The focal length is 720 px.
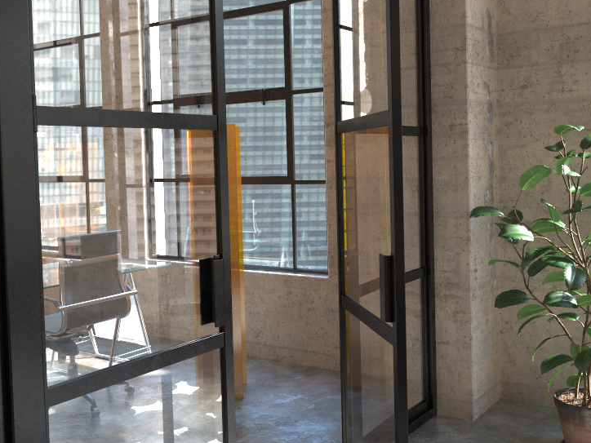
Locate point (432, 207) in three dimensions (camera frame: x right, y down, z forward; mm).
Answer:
(739, -76, 3922)

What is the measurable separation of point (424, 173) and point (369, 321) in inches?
53.0

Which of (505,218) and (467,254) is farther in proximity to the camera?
(467,254)

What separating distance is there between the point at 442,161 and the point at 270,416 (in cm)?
169

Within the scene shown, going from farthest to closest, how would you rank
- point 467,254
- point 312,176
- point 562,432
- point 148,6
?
point 312,176, point 467,254, point 562,432, point 148,6

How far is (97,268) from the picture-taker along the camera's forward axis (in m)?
2.09

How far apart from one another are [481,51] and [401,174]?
182 centimetres

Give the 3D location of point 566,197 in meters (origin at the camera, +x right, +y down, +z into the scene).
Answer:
(1.48, -0.13, 3.96)

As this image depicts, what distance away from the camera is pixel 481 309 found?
13.1ft

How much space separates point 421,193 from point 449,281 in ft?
1.62

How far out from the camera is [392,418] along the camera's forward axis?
258 cm

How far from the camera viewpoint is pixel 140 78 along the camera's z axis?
7.22 feet

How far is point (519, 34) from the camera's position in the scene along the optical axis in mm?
4021

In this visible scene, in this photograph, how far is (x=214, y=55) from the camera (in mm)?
2472

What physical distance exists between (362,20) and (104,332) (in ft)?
4.86

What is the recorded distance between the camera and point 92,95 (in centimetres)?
205

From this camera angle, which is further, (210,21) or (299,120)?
(299,120)

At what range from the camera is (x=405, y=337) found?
8.04 ft

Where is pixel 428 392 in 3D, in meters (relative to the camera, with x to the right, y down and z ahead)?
(0.72, 0.93, 3.98)

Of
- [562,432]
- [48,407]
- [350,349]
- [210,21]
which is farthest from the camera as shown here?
[562,432]

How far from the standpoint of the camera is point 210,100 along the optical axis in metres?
2.47

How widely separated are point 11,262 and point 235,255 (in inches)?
99.5

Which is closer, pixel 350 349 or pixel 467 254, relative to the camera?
pixel 350 349
